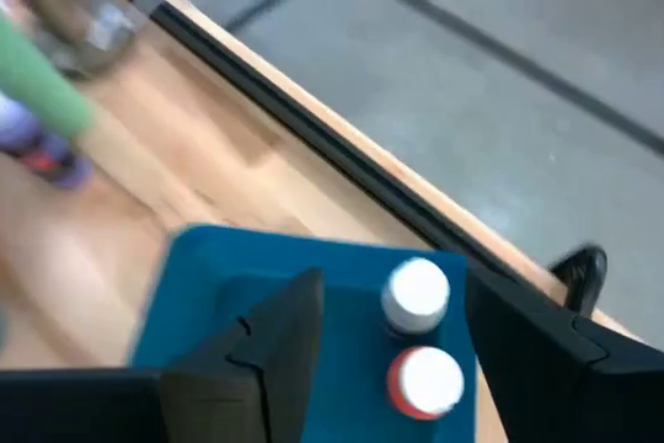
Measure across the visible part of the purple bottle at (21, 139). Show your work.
True size ≈ 3.1 cm
Edges: (11, 155), (36, 118)
Size in pixels = √((36 − 11)² + (155 − 118)²) = 45 px
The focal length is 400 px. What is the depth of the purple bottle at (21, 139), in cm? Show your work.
Distance = focal length × true size ÷ size in pixels = 400 × 3.1 ÷ 45 = 27.6 cm
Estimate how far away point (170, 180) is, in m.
0.33
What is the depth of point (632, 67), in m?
1.49
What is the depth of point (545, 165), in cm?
131.4
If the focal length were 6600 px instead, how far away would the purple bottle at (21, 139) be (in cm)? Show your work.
Distance = focal length × true size ÷ size in pixels = 6600 × 3.1 ÷ 45 = 454.7 cm
